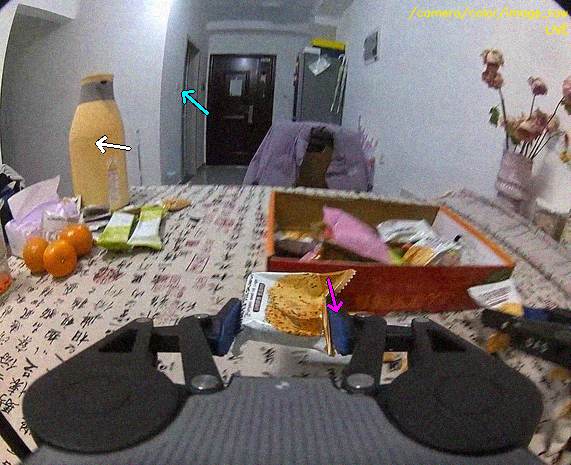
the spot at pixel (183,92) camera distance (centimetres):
298.4
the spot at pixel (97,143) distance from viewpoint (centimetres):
42.3
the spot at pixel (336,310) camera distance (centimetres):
12.7
